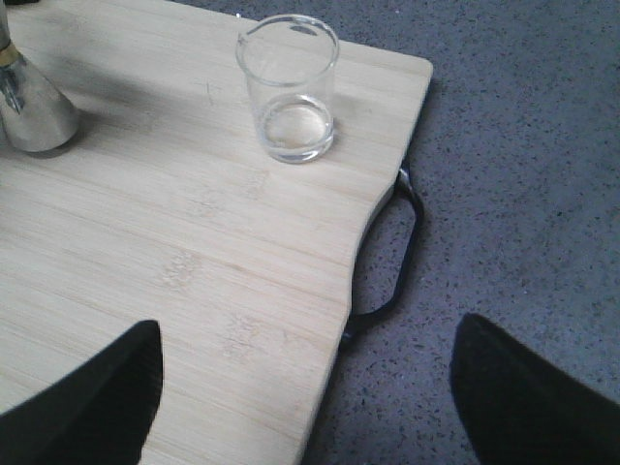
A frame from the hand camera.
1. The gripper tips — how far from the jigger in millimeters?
~222mm
